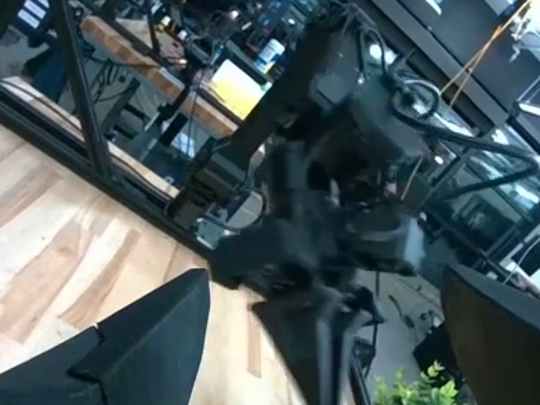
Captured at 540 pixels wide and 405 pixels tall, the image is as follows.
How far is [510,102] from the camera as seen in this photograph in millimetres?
4102

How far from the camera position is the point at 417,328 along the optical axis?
423.3 cm

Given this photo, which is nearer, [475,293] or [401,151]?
[475,293]

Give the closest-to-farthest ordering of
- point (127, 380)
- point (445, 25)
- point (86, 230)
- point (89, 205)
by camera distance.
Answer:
point (127, 380)
point (86, 230)
point (89, 205)
point (445, 25)

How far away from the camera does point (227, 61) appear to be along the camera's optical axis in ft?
6.452

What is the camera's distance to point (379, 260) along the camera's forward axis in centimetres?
30.6

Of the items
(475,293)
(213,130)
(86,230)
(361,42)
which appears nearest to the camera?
(475,293)

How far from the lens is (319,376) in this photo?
27.5 cm

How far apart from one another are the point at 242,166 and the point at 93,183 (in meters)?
0.226

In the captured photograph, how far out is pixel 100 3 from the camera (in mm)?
1719

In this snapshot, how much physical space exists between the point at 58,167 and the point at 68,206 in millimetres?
89

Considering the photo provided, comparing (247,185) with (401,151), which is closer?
(401,151)

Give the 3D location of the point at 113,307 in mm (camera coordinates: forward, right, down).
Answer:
(503, -172, 116)

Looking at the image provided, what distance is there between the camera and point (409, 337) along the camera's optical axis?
12.612ft

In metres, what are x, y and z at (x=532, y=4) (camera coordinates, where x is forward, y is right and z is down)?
(3.896, 2.339, -1.758)

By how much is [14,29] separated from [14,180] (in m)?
0.225

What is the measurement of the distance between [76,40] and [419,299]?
494.1 centimetres

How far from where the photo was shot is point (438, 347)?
341.9 centimetres

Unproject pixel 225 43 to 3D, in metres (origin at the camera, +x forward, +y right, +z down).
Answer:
(1.778, -0.169, -0.618)

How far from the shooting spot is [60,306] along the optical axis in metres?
0.454

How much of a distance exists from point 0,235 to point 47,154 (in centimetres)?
22.2

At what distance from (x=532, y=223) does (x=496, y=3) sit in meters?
2.044

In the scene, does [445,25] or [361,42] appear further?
[445,25]
